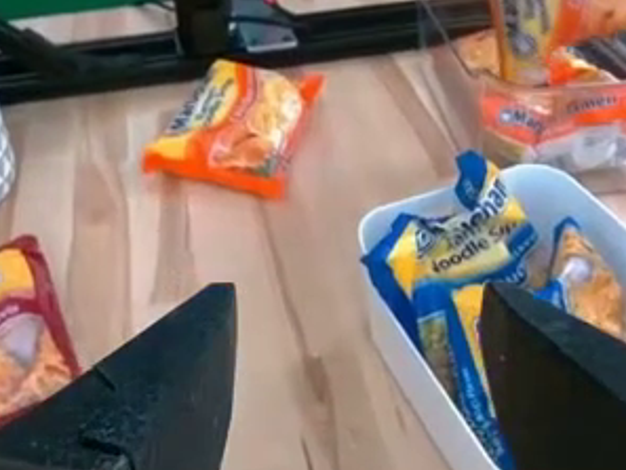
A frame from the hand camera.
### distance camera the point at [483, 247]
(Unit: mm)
Its depth is about 374 millimetres.

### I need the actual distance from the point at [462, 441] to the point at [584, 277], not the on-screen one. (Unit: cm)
Close to 10.5 centimetres.

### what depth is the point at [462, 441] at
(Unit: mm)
325 millimetres from the camera.

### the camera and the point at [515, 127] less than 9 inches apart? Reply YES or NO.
NO

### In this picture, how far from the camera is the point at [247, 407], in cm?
Maybe 39.1 centimetres.

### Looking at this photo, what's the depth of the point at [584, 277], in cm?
Roughly 35.1 centimetres from the viewpoint.

